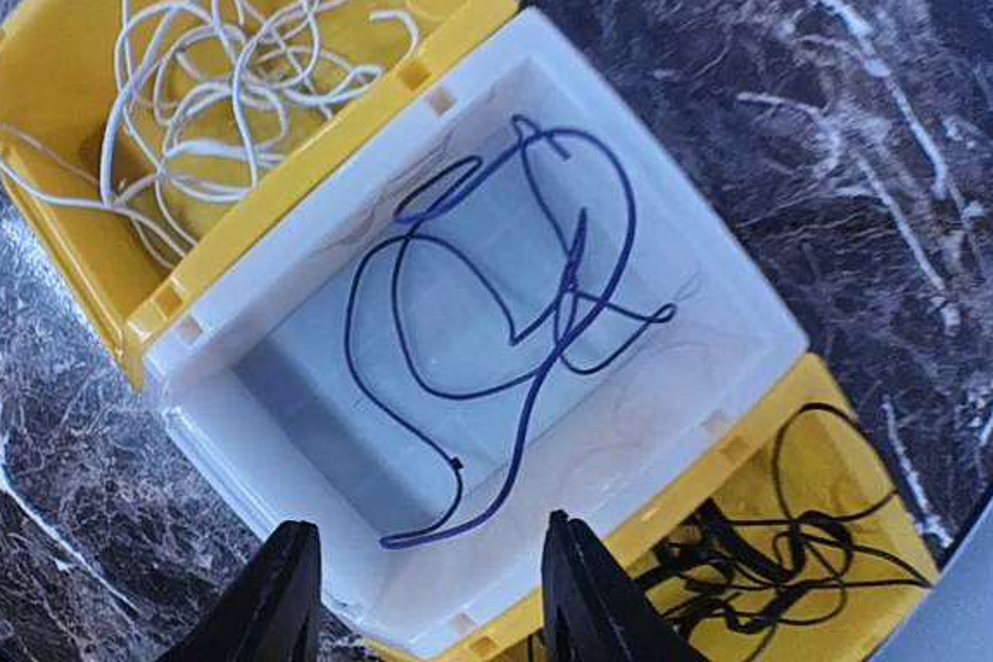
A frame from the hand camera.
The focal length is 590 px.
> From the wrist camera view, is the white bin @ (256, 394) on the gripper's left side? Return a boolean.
true
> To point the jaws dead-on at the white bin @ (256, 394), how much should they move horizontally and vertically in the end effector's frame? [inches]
In the gripper's own frame, pointing the fingers straight at the white bin @ (256, 394) calls for a shift of 2.7 in to the left and 2.4 in down.
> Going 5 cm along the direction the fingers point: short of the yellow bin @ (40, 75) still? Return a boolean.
true
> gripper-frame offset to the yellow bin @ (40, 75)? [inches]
You'd move 5.5 in to the left, 2.7 in up and 4.8 in forward.
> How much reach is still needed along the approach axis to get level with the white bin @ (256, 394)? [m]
The white bin @ (256, 394): 0.114 m.
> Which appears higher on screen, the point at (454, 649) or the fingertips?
In the photo, the fingertips appear higher than the point at (454, 649).
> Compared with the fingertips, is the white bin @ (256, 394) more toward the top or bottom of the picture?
The white bin @ (256, 394) is nearer the top of the picture than the fingertips.
